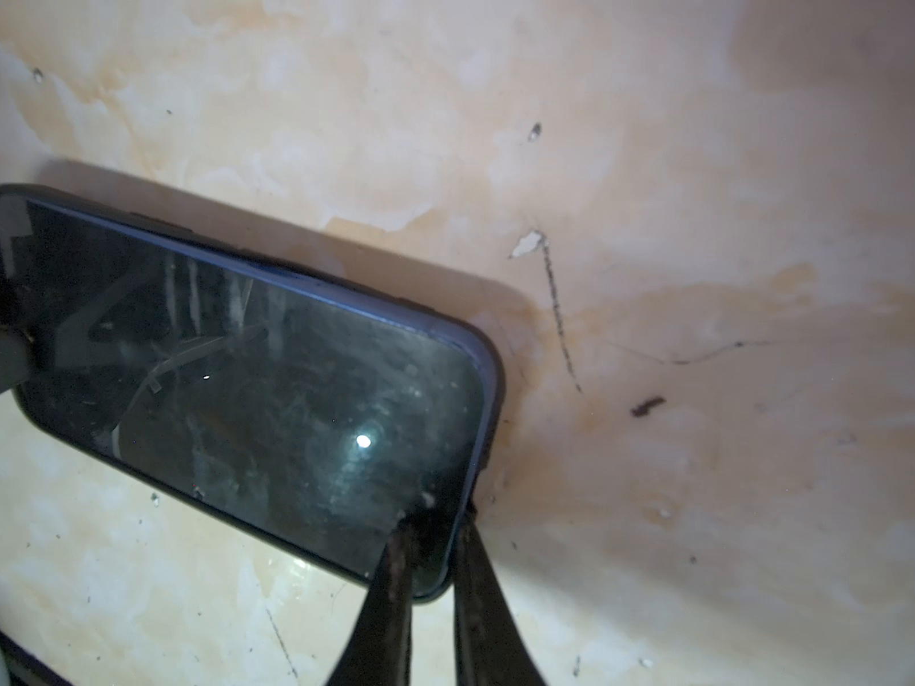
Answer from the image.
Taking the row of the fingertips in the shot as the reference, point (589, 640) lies below it.
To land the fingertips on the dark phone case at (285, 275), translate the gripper 3 cm to the left, 6 cm up and 2 cm forward.
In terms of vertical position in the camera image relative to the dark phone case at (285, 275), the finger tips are further down.
